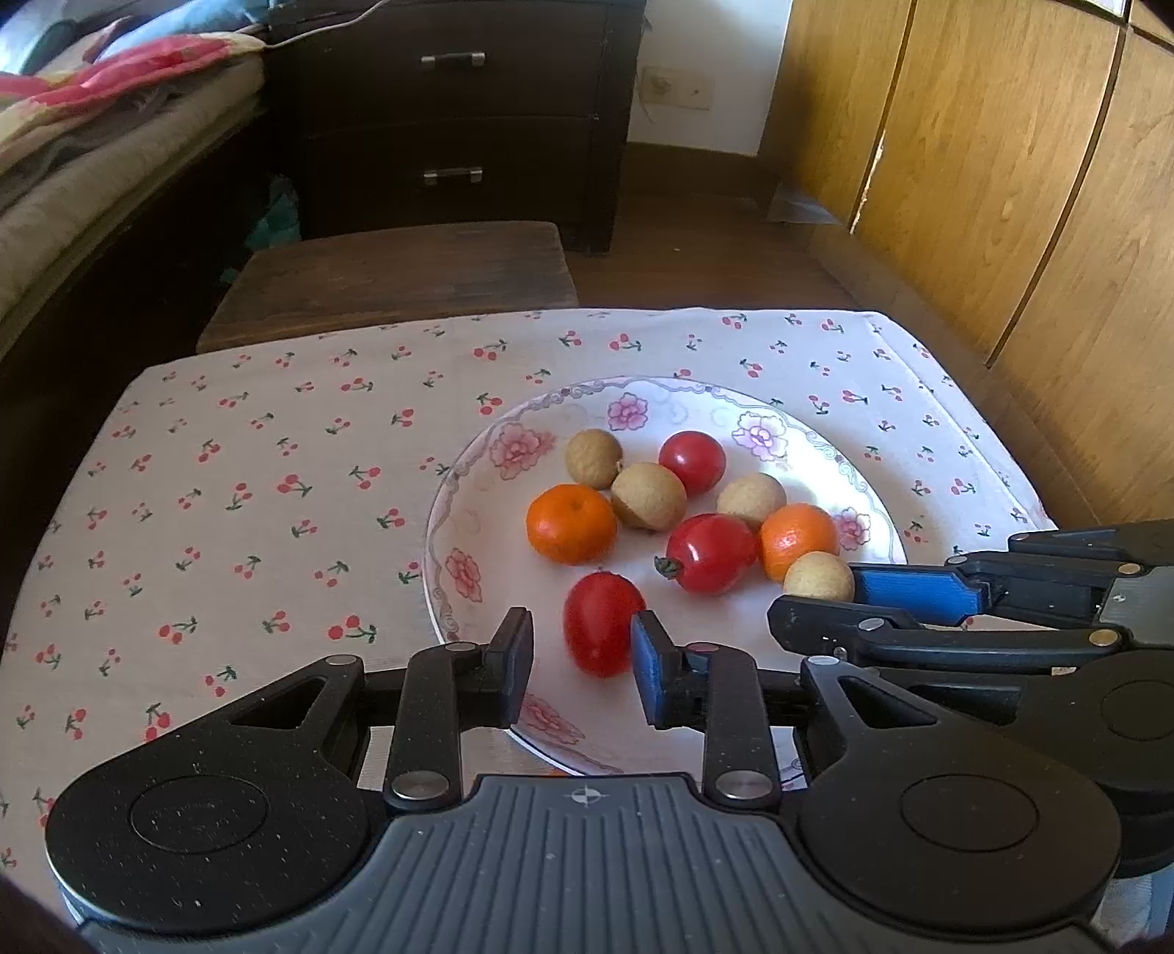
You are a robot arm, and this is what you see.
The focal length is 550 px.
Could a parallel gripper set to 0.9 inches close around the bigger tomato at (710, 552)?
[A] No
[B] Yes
A
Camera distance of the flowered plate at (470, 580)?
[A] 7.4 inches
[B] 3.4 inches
A
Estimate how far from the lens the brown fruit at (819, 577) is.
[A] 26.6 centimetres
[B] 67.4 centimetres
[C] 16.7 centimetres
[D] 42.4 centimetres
C
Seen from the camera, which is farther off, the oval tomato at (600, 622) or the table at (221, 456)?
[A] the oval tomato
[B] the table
B
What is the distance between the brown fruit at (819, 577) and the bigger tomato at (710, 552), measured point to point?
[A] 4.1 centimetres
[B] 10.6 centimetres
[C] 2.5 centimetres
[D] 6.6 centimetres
A
